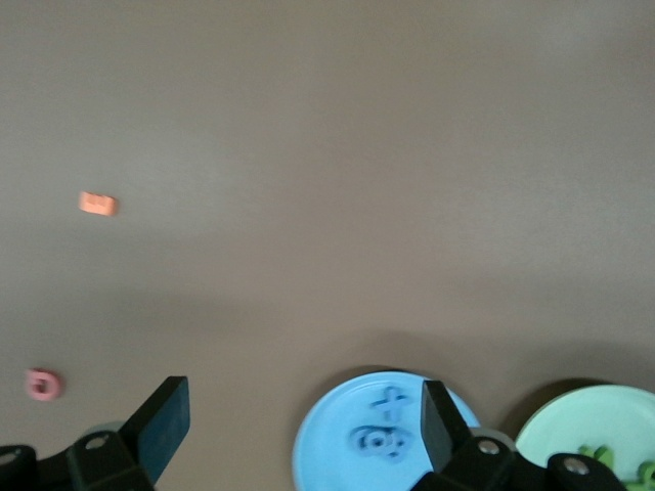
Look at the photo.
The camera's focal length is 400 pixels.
How far off is the blue plate at (328, 451) from whoever took this picture in inches? about 16.7 inches
At what distance from the camera does the blue letters at (390, 430) appear in inches? about 16.5 inches
Report the point-to-point distance between the spot at pixel (95, 119) and the blue letters at (390, 430). Measure in inches. about 18.1 inches
How far does the spot at pixel (516, 323) lie from the point of view of this shot in inches? about 16.3 inches
What's the camera depth reading for the spot at pixel (551, 92) in inches? about 15.7 inches
